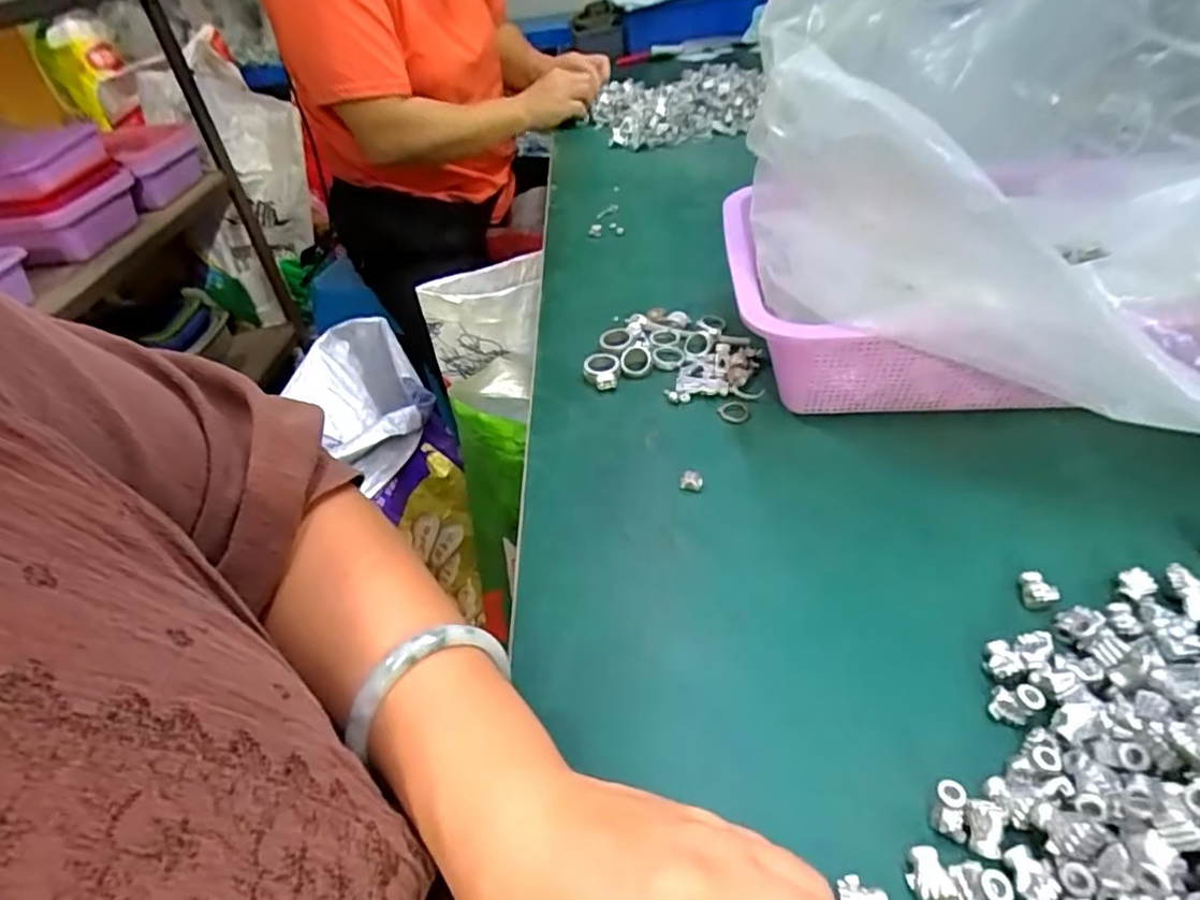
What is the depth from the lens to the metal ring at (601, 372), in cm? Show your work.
Opposite edges: (601, 351), (601, 391)
Real size parallel to the image plane ≈ 2.9 cm
Size in pixels = 391 − 351 = 40 px
Focal length ≈ 650 px
Depth = focal length × real size / size in pixels = 650 × 2.9 / 40 = 47.1 cm
